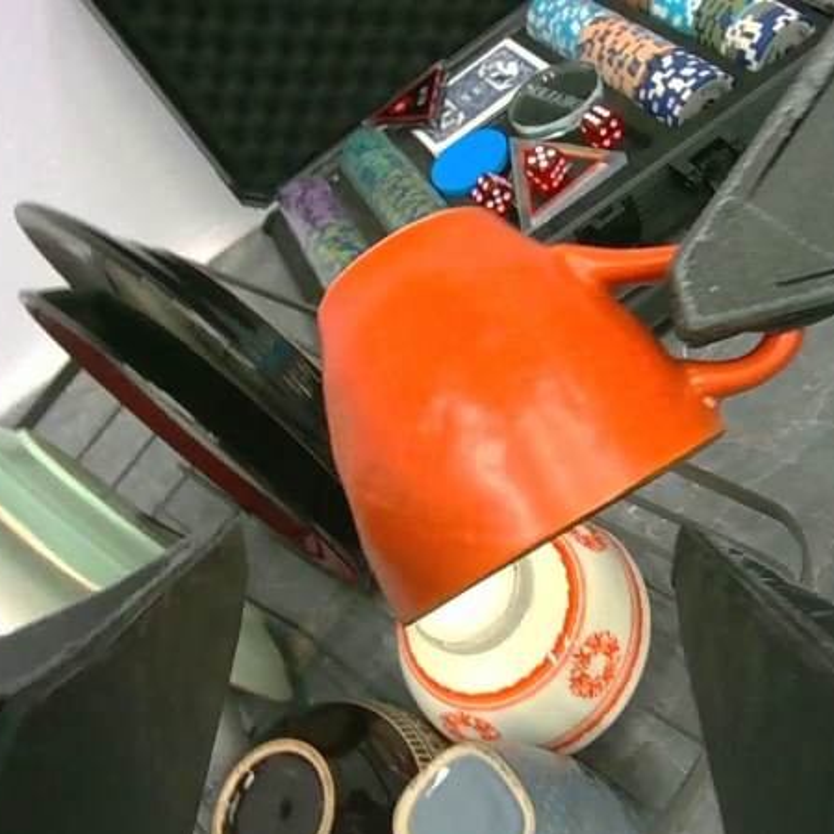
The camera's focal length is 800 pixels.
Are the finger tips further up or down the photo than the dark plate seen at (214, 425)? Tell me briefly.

The finger tips are further down in the photo.

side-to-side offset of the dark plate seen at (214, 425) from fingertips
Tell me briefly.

Close to 89 mm left.

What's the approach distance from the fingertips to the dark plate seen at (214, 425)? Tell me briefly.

Roughly 107 mm.

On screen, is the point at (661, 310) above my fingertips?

Yes.

